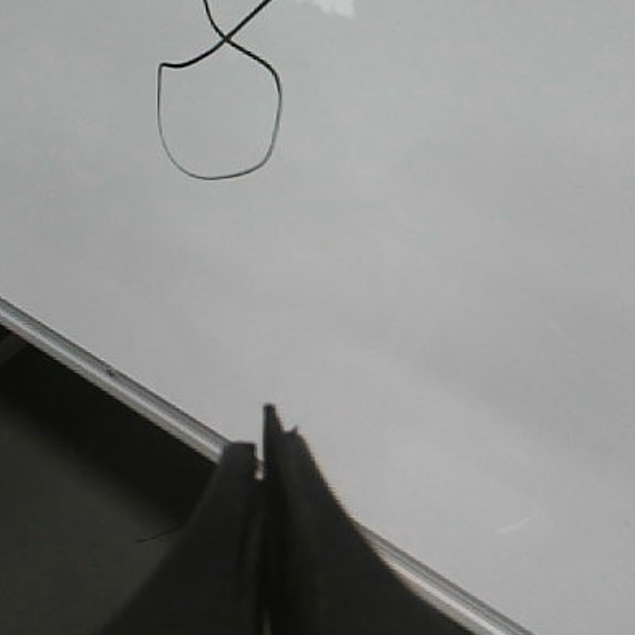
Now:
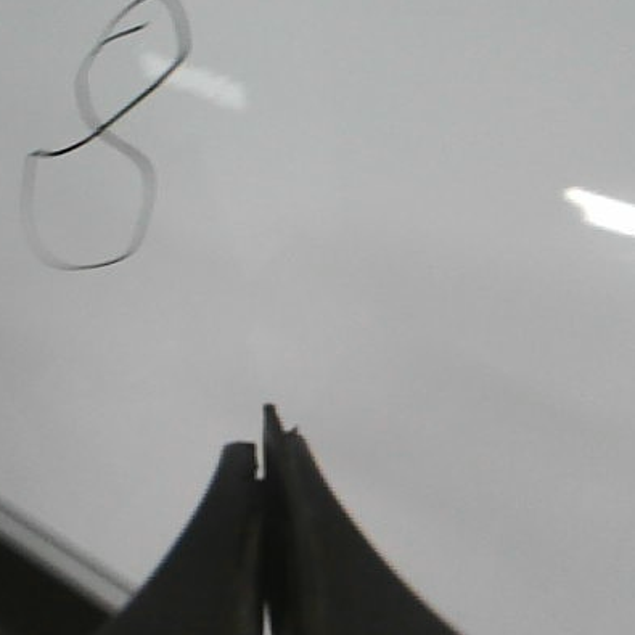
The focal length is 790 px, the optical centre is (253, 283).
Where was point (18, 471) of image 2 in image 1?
[163, 376]
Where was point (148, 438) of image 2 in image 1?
[285, 345]
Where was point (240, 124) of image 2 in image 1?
[371, 22]
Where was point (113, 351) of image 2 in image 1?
[247, 261]
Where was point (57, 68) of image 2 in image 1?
out of view
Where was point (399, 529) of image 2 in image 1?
[544, 437]
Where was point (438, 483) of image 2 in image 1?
[586, 392]
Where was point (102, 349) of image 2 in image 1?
[236, 260]
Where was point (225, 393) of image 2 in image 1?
[361, 302]
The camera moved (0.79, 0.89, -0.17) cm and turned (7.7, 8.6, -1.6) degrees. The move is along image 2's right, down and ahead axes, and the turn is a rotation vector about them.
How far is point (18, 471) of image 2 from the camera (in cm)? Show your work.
Same point in image 1: (163, 376)
Lens distortion: small
With the camera's turn undone = (163, 376) rotated by (-7.7, -8.6, 1.6) degrees = (31, 486)
Parallax in y = 486 - 471 = 15 px
Pixels from centre = 486 - 283 = 203 px
Depth = (focal length × move down - pixels from centre × move ahead) / parallax = (790 × 0.89 - 203 × (-0.17)) / 15 = (703.1 - (-34.51)) / 15 = 737.61 / 15 = 49.2 cm
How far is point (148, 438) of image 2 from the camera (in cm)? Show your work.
Same point in image 1: (285, 345)
Lens distortion: small
With the camera's turn undone = (285, 345) rotated by (-7.7, -8.6, 1.6) degrees = (162, 454)
Parallax in y = 454 - 438 = 16 px
Pixels from centre = 454 - 283 = 171 px
Depth = (focal length × move down - pixels from centre × move ahead) / parallax = (790 × 0.89 - 171 × (-0.17)) / 16 = (703.1 - (-29.07)) / 16 = 732.17 / 16 = 45.8 cm
